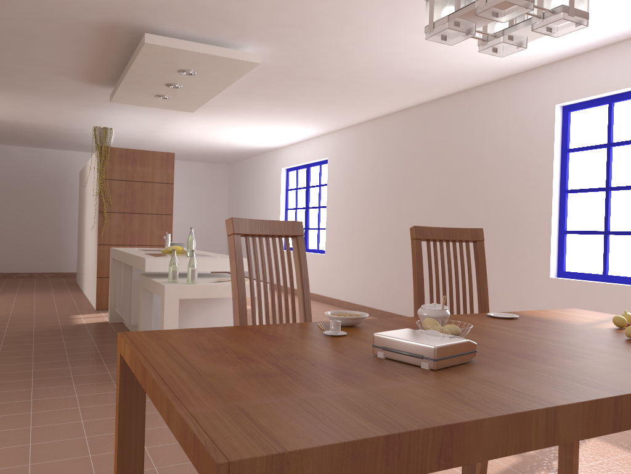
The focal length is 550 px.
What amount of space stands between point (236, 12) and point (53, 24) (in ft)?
4.70

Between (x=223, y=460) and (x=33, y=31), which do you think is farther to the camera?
(x=33, y=31)

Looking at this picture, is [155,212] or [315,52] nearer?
[315,52]

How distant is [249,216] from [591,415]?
1022cm

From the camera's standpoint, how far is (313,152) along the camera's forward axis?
8.52m

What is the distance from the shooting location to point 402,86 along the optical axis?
213 inches

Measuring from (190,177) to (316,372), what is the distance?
11234 mm

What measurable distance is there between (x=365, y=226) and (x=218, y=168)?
594 cm

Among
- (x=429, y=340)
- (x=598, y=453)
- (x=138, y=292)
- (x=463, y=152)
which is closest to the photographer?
(x=429, y=340)

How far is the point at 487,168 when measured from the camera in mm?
5207

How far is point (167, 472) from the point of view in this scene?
90.0 inches

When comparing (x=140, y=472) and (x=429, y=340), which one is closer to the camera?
(x=429, y=340)

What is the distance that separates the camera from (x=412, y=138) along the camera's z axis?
20.5ft

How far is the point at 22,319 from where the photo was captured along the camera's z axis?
587cm

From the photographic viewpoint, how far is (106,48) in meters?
4.54

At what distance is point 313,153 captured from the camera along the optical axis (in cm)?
851

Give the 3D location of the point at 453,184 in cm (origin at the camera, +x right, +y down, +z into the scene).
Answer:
(142, -54, 562)

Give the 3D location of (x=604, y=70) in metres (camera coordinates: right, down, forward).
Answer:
(2.19, -1.27, 4.15)

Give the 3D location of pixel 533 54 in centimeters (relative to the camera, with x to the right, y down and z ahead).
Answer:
(174, -146, 436)

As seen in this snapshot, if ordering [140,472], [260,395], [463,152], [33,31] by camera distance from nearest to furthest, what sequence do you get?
[260,395], [140,472], [33,31], [463,152]

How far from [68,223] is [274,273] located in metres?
4.37

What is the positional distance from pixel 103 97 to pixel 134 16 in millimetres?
2661

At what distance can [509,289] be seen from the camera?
16.2ft
